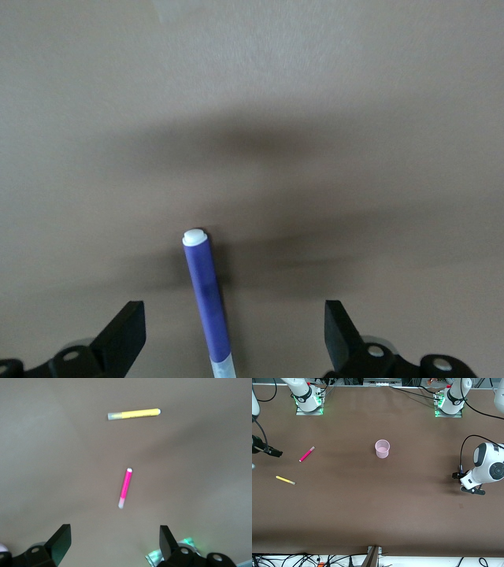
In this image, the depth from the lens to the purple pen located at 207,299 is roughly 0.197 m.
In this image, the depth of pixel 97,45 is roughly 0.159 m.
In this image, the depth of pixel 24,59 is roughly 0.161 m.
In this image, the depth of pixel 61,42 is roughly 0.158 m.
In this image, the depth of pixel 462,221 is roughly 0.188 m.
